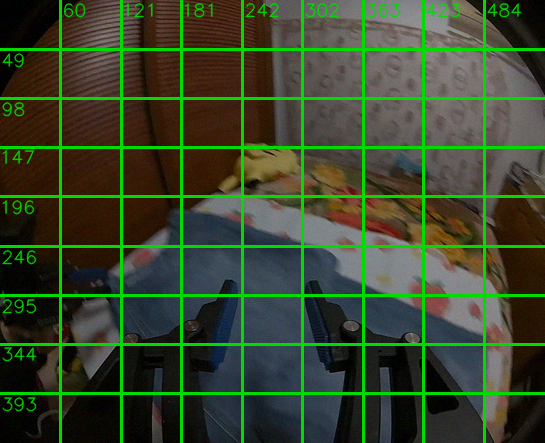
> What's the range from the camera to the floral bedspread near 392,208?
Roughly 965 mm.
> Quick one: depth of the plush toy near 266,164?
Its depth is about 1053 mm.
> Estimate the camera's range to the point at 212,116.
It's 887 mm away.
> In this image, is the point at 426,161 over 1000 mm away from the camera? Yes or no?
Yes
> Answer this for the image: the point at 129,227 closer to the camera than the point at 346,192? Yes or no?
Yes
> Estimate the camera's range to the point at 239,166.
1049 mm.
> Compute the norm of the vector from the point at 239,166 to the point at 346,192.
approx 568 mm
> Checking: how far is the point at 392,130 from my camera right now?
It's about 1497 mm away.
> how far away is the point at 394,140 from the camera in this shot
The camera is 1536 mm from the point at 394,140.
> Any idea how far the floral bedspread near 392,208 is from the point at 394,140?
It comes to 1001 mm.
